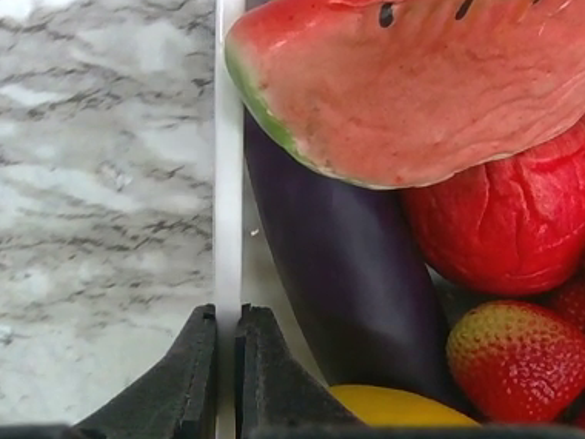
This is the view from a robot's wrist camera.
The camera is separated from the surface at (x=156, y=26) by 196 mm.
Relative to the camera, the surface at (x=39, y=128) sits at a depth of 194 mm.
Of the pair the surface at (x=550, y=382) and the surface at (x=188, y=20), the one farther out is the surface at (x=188, y=20).
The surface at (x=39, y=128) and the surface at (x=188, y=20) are 60 mm apart.
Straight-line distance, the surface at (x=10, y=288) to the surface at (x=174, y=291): 57 mm.
